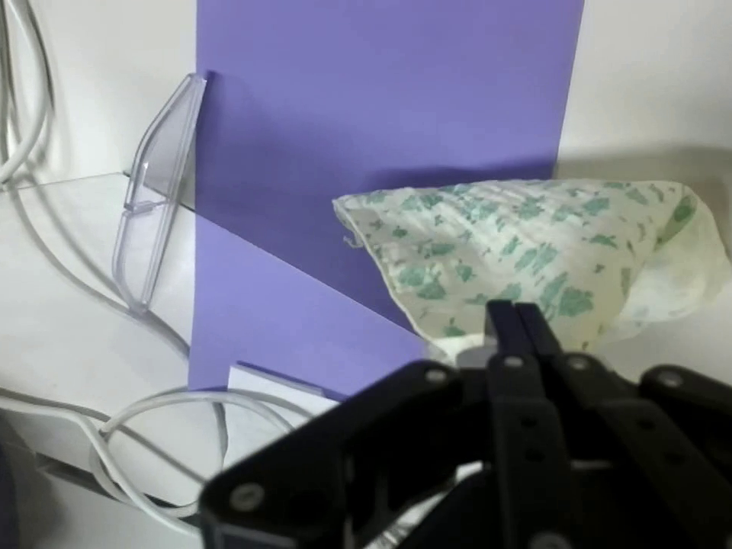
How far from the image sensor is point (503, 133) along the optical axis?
0.354m

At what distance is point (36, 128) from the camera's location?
0.464 metres

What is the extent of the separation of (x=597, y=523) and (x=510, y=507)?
0.055 feet

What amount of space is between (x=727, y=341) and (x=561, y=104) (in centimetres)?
18.5

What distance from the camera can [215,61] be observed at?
407 millimetres

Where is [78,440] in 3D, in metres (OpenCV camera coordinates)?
(-0.263, 0.153, 0.541)

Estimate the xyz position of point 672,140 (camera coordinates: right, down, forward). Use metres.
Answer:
(0.184, -0.081, 0.322)

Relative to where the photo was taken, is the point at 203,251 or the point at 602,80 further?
the point at 203,251

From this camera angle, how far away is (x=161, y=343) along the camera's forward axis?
1.578ft

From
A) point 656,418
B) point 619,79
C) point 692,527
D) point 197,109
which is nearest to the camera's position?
point 692,527

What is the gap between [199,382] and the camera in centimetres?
47.4

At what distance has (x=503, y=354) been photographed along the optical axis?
128 millimetres

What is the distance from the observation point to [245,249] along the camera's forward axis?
435 mm

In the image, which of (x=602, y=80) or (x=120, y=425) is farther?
(x=120, y=425)

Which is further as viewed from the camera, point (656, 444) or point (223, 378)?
point (223, 378)

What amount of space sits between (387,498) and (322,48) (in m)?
0.335

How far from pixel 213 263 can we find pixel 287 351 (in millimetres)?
90

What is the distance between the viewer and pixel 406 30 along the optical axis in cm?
35.9

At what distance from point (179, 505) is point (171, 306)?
0.192 metres

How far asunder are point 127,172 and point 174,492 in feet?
0.931

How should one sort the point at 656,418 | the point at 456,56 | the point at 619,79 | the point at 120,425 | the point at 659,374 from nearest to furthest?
the point at 656,418, the point at 659,374, the point at 619,79, the point at 456,56, the point at 120,425

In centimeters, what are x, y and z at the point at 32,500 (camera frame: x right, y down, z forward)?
(-32.8, 22.4, 58.4)

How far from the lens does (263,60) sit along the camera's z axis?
1.297 feet
